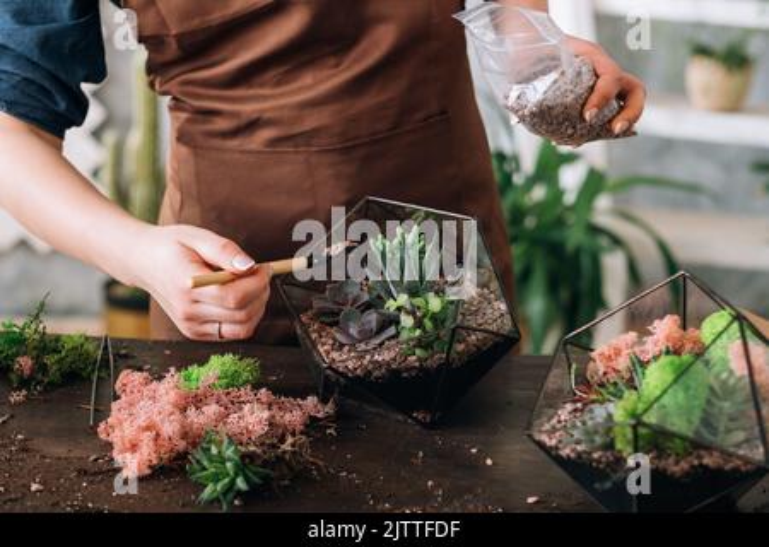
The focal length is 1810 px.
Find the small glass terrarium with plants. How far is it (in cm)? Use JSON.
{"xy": [404, 310], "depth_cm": 143.9}
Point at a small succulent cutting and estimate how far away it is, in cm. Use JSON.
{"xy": [223, 470], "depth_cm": 136.7}
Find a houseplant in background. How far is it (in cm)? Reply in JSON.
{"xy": [134, 195], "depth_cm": 318.5}
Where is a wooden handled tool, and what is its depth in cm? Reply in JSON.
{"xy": [274, 265], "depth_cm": 152.6}
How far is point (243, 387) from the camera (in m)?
1.543
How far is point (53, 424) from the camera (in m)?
1.503
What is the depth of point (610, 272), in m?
2.797
